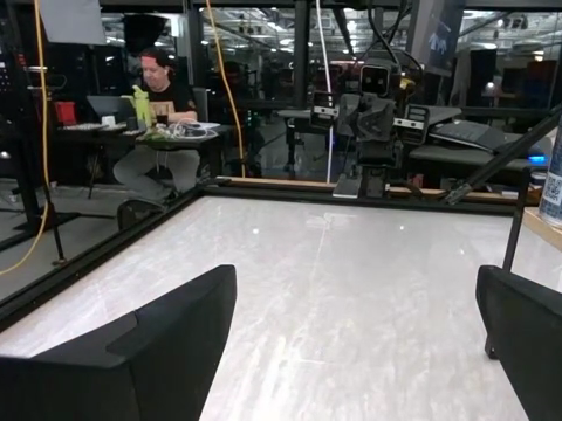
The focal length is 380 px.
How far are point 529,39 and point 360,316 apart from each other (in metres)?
3.825

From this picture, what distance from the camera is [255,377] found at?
321mm

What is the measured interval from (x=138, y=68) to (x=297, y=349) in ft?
11.861

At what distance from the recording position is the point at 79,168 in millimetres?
3641

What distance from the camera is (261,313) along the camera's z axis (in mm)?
407

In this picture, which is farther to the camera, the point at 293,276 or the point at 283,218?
the point at 283,218

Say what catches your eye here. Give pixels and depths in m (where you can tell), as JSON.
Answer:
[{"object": "person", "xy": [158, 87], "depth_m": 3.057}, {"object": "cluttered desk", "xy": [176, 132], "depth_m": 2.346}, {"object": "yellow cable", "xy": [45, 142]}]

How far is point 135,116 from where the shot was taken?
260.6cm

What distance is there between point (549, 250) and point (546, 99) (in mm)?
3548

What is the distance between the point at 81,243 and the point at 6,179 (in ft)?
6.834

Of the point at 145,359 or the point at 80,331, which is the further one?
the point at 80,331

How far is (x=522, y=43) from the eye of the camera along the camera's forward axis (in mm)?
3150

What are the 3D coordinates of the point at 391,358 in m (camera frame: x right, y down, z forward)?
(0.101, 0.135, 0.335)

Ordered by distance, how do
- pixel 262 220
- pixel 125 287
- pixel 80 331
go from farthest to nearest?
pixel 262 220
pixel 125 287
pixel 80 331

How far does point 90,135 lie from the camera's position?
2.270 meters

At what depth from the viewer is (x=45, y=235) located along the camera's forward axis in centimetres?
294.8

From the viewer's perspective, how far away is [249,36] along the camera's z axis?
3.517 metres

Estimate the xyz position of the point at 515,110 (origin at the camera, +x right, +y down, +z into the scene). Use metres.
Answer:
(2.141, -0.915, 3.241)
